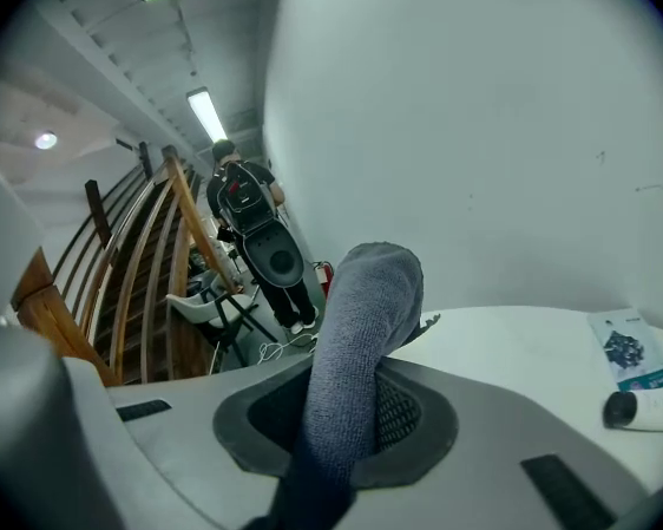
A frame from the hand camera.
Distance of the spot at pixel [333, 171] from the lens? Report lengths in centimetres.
83.4 centimetres.

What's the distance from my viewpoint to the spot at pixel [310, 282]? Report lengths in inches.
96.4 inches.

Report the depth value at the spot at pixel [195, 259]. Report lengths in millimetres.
2374 millimetres.

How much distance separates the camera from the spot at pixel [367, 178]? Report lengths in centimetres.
61.2 centimetres.

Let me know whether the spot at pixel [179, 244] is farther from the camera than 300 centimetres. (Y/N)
N.

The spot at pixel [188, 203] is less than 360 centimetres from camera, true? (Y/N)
Y.

